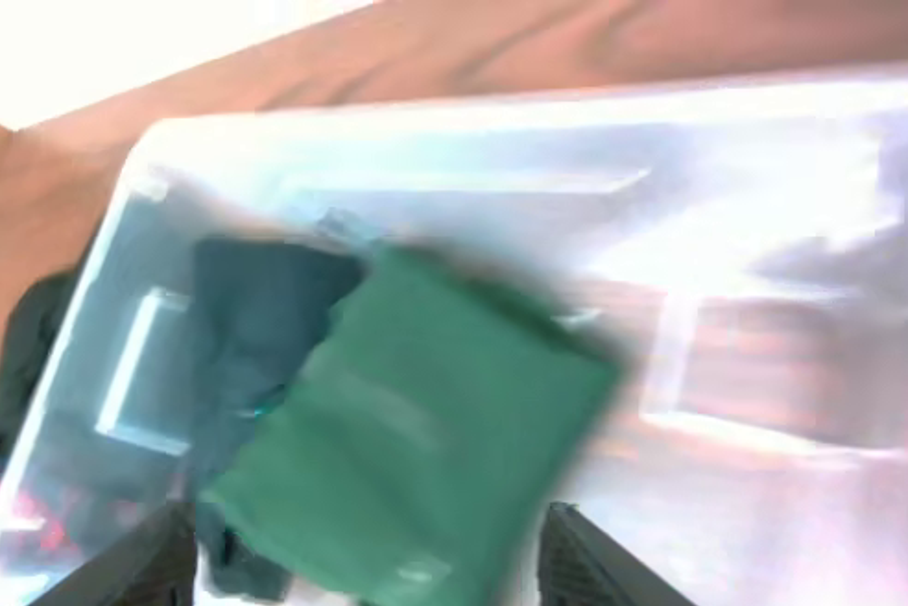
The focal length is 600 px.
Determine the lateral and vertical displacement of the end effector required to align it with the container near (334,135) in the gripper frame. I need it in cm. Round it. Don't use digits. two centimetres left and four centimetres up
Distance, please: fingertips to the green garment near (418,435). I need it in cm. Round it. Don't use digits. nineteen centimetres
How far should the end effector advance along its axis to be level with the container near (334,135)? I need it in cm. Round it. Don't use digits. twenty-three centimetres
